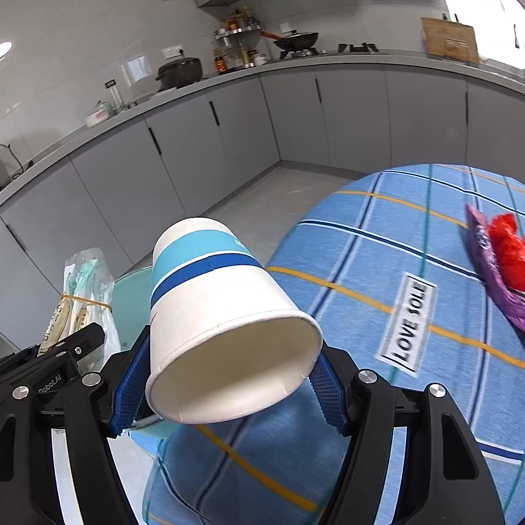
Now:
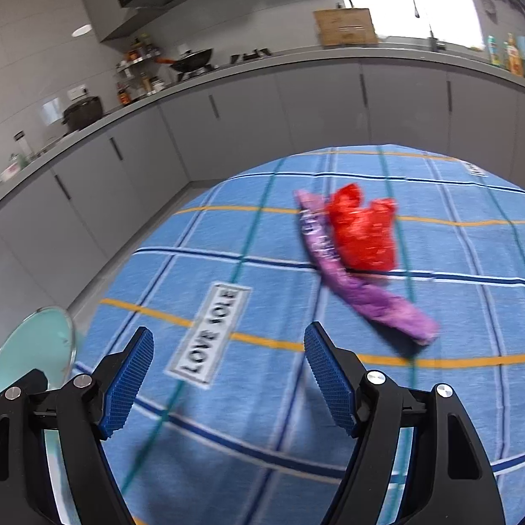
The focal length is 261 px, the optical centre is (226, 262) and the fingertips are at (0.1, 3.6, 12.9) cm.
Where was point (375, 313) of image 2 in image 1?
out of view
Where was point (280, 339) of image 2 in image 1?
[466, 336]
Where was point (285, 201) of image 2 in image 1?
[445, 209]
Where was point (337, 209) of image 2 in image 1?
[506, 234]
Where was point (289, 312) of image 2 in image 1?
[468, 313]
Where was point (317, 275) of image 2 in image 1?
[483, 285]
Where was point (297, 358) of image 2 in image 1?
[480, 354]
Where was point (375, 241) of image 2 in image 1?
out of view
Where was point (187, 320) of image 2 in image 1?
[387, 306]
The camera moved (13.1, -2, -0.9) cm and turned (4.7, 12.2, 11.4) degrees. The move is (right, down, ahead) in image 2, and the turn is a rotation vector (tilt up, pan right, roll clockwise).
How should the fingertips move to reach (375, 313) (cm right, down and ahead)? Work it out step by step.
Same point in image 1: out of view, so can't triangulate
Estimated depth ~ 15.5 cm
Right of the camera ~ 10.2 cm
Down from the camera ~ 3.5 cm
Offset = (right, down, depth) - fingertips = (10.2, 3.5, 15.5) - (0.1, 3.6, 12.9) = (10.1, -0.1, 2.6) cm
Between the fingers? no
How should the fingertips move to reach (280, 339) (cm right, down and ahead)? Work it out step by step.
Same point in image 1: (466, 336)
Lens distortion: too large to triangulate
Estimated depth ~ 17.9 cm
Right of the camera ~ 3.9 cm
Down from the camera ~ 5.6 cm
Offset = (right, down, depth) - fingertips = (3.9, 5.6, 17.9) - (0.1, 3.6, 12.9) = (3.8, 2.0, 5.0) cm
Between the fingers? no
